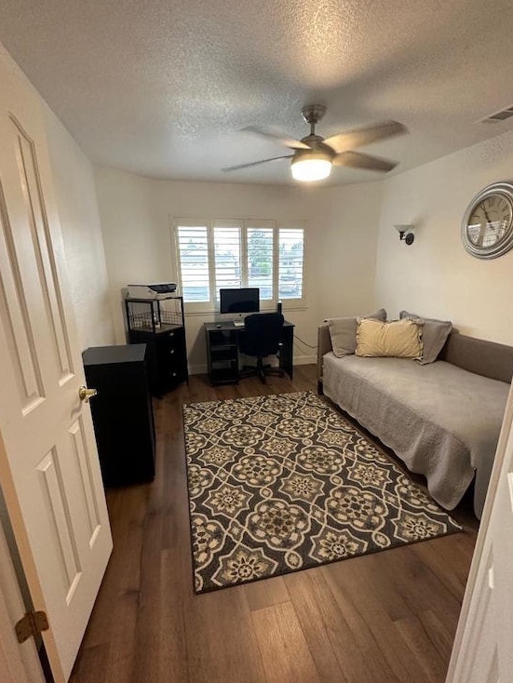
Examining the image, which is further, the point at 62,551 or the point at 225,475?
the point at 225,475

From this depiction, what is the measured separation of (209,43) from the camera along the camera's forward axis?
60.1 inches

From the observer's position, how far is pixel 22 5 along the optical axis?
1295 mm

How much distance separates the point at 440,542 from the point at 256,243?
3.70 meters

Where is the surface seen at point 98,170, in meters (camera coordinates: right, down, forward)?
(-1.60, -1.72, 3.33)

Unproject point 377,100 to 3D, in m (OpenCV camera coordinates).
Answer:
(0.75, -1.50, 2.08)

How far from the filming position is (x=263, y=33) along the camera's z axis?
147 cm

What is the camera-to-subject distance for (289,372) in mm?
4363

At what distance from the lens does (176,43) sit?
1.52 metres

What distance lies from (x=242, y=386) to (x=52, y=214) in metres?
2.92

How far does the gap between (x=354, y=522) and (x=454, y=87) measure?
8.49ft

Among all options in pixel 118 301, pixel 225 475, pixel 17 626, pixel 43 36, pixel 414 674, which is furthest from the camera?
pixel 118 301

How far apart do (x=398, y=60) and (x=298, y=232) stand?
9.05 ft

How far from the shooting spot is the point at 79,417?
1399mm

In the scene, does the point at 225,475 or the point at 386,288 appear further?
the point at 386,288

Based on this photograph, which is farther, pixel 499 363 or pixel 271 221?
pixel 271 221

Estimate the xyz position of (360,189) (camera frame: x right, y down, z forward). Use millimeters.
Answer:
(1358, -1965, 4277)

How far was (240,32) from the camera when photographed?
1.46 metres

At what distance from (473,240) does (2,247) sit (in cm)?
340

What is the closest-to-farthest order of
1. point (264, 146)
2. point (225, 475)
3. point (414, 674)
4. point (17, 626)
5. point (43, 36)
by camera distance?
point (17, 626), point (414, 674), point (43, 36), point (225, 475), point (264, 146)

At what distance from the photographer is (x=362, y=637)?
1.26 metres

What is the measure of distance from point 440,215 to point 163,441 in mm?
3455

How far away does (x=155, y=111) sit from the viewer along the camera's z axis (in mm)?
2151
